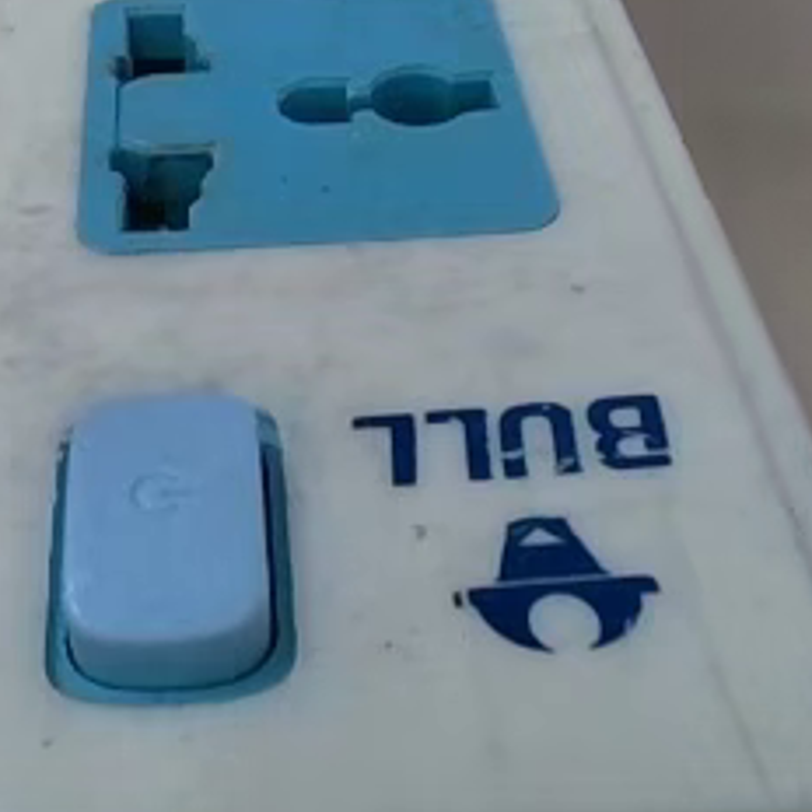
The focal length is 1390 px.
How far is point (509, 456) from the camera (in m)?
0.074
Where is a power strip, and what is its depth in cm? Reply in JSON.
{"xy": [379, 680], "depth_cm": 6.7}
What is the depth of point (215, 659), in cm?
6.6
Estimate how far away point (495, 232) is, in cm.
8.7
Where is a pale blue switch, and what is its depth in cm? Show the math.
Location: (169, 544)
Endpoints: (61, 540), (271, 540)
Span in pixels = 271 - 61 = 210 px
True span ~ 1.0 cm
Distance from the camera = focal length * true span / span in pixels = 1390 * 1.0 / 210 = 6.6 cm
